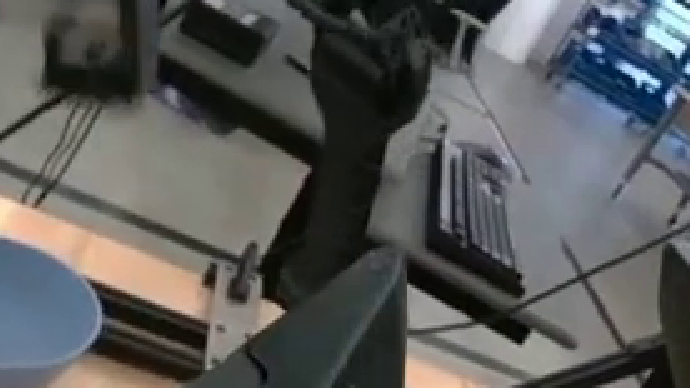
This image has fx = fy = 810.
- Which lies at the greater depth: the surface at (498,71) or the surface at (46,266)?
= surface at (498,71)
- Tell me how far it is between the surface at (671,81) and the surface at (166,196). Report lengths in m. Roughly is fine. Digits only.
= 3.9
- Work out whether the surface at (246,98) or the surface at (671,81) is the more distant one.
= surface at (671,81)
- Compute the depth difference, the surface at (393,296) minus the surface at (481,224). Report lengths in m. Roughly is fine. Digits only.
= -1.1
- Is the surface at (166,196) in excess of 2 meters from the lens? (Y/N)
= Y
